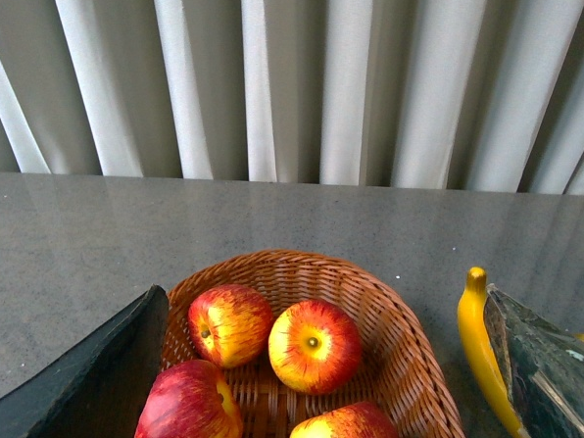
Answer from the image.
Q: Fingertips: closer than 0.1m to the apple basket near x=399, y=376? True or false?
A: false
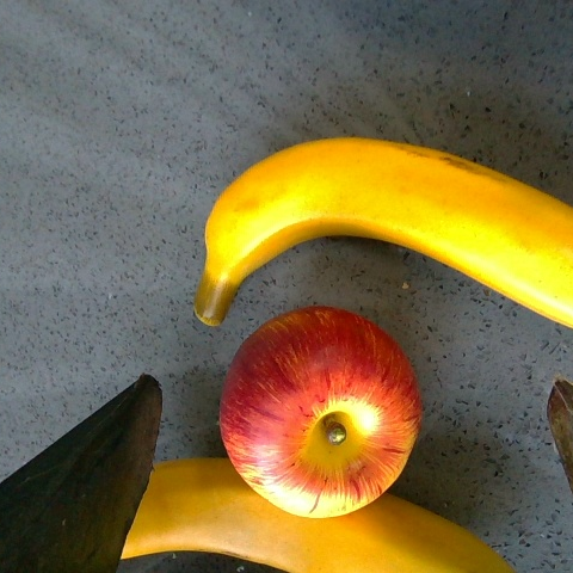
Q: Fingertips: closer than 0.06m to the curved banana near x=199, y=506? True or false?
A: false
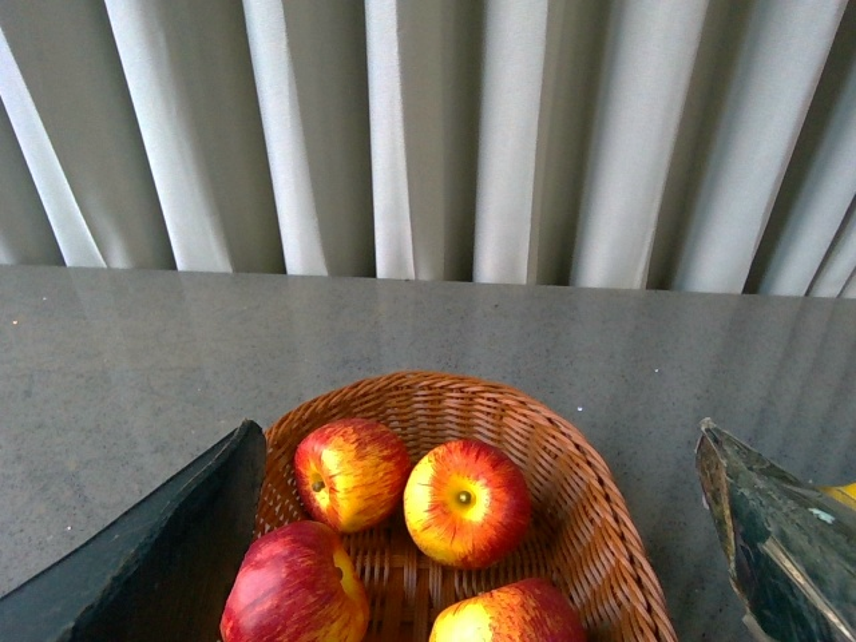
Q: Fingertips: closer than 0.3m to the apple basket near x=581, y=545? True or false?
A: true
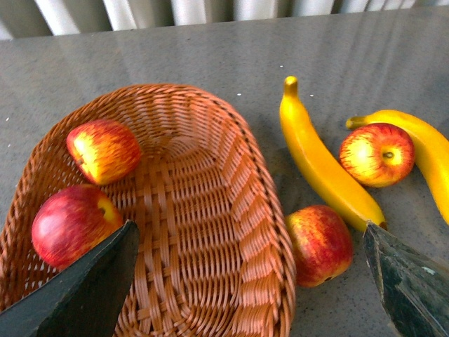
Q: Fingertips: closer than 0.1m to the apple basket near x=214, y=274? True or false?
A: false
